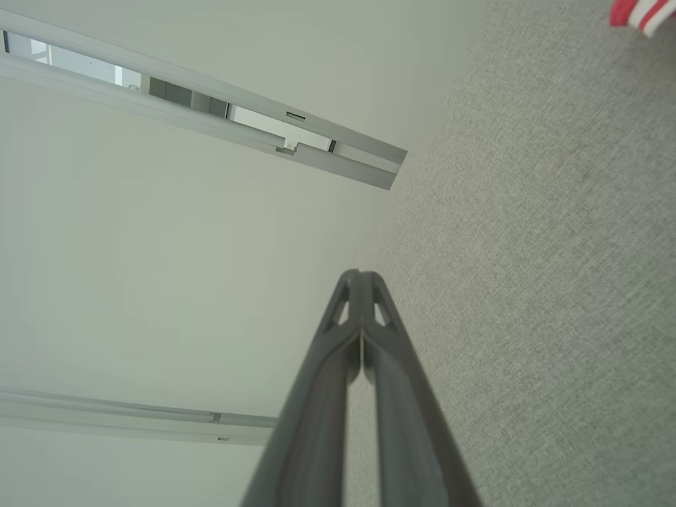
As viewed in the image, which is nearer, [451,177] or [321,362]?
[321,362]

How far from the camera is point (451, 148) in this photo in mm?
290

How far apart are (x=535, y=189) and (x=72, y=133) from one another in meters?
0.769

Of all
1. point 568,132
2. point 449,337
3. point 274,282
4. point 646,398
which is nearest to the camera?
point 646,398

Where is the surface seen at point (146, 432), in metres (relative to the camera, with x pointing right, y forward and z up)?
(-0.586, 1.074, -0.551)

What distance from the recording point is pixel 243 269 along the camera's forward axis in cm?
85.6

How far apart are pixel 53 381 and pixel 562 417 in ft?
4.147

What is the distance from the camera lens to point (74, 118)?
62.4cm

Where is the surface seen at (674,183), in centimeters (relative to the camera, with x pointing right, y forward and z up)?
(12.9, 12.5, 2.7)

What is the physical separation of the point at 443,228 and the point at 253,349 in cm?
88.2

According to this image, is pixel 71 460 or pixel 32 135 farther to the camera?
pixel 71 460

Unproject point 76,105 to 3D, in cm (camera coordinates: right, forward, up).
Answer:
(-45.9, 61.1, 26.1)

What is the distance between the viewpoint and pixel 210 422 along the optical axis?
1.165 metres

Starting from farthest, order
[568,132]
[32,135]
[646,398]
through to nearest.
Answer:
[32,135]
[568,132]
[646,398]

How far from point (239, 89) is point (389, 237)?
0.435 metres

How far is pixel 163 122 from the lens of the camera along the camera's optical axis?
2.114 feet

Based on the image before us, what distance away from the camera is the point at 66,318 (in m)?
0.892

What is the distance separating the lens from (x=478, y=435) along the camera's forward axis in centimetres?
18.8

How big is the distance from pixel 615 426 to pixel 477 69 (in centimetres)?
27.7

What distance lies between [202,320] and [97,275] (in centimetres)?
26.7

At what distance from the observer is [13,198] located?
27.48 inches

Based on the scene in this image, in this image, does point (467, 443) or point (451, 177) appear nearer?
point (467, 443)

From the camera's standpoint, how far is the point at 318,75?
24.09 inches
